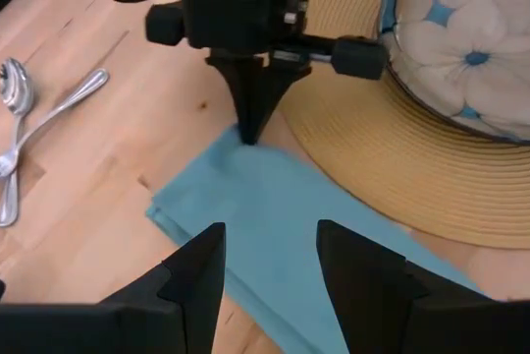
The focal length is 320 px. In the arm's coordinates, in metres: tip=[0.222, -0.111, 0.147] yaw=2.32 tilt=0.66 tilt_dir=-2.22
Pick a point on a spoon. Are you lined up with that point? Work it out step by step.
Spoon: at (17, 93)
Spot straight below the gripper: (281, 260)
Offset right in the picture ≈ -0.275 m
Offset up in the picture ≈ 0.174 m
Picture right, in the arm's axes = (cos(yaw), sin(yaw)) = (cos(2.32), sin(2.32)) = (-0.681, 0.732)
Picture up, in the arm's axes = (-sin(yaw), cos(yaw)) = (-0.732, -0.681)
Move = offset right * picture right + offset up * picture up = -0.275 * (-0.681, 0.732) + 0.174 * (-0.732, -0.681) = (0.060, -0.320) m
New position = tip + move = (0.222, -0.111) + (0.060, -0.320) = (0.282, -0.431) m
Length of the move = sqrt(0.060^2 + (-0.320)^2) = 0.326 m
Lined up (within 0.02 m)? 0.326 >= 0.02, so no
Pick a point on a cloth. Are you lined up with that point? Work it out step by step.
Cloth: at (247, 187)
Spot straight below the gripper: (281, 260)
Offset right in the picture ≈ -0.026 m
Offset up in the picture ≈ 0.061 m
Picture right, in the arm's axes = (cos(yaw), sin(yaw)) = (cos(2.32), sin(2.32)) = (-0.681, 0.732)
Picture up, in the arm's axes = (-sin(yaw), cos(yaw)) = (-0.732, -0.681)
Move = offset right * picture right + offset up * picture up = -0.026 * (-0.681, 0.732) + 0.061 * (-0.732, -0.681) = (-0.027, -0.061) m
New position = tip + move = (0.222, -0.111) + (-0.027, -0.061) = (0.195, -0.172) m
Length of the move = sqrt((-0.027)^2 + (-0.061)^2) = 0.067 m
Lined up (within 0.02 m)? 0.067 >= 0.02, so no
